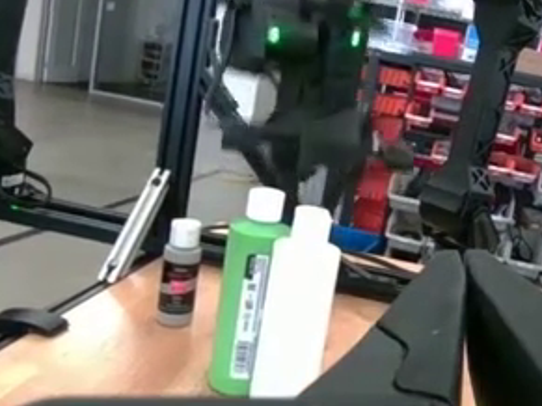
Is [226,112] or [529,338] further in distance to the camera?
[226,112]

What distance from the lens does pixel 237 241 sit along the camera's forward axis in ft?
1.629

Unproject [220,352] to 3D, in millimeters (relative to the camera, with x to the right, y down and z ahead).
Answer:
(-37, 122, 520)

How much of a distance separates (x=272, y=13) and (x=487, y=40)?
29.7 cm

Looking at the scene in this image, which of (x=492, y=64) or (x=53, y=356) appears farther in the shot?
(x=492, y=64)

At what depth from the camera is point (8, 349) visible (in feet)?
1.780

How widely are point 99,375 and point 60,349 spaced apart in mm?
53

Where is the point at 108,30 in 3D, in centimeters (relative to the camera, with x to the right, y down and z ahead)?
(-116.0, -128.1, 474.2)

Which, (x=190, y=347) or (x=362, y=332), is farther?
(x=362, y=332)

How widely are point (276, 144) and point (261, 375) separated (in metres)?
0.202

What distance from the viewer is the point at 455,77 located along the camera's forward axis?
2.302 meters

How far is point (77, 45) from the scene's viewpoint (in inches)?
189.44

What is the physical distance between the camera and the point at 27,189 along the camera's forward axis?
2.943 feet

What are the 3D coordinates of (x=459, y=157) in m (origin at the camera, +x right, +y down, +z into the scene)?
(0.219, -0.053, 0.678)

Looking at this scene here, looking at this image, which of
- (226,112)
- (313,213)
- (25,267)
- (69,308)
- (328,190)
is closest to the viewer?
(313,213)

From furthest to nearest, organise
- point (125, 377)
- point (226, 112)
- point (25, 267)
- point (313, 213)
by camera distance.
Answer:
point (25, 267), point (226, 112), point (125, 377), point (313, 213)

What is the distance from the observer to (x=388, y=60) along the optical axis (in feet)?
8.106

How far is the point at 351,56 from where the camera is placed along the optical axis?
0.527 m

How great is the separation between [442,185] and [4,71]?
0.571 m

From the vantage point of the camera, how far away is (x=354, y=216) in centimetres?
263.7

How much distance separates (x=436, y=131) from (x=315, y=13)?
1.975 metres

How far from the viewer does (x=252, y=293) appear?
50.0 cm

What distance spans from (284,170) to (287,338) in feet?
0.560
